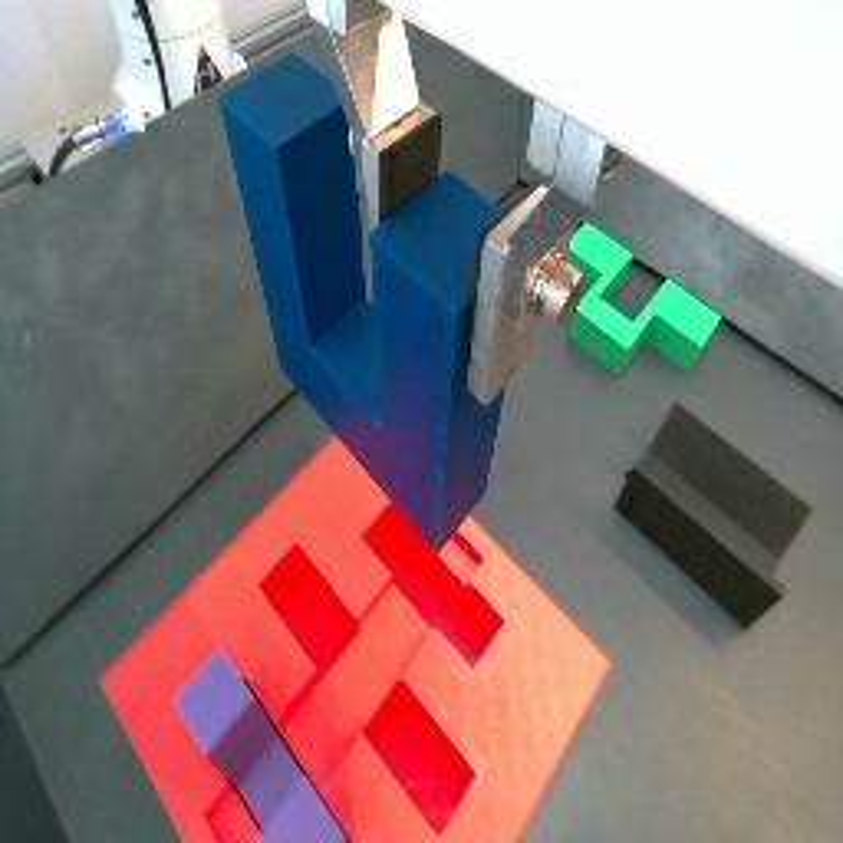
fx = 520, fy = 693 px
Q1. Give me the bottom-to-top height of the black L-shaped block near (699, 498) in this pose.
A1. about 1.9 inches

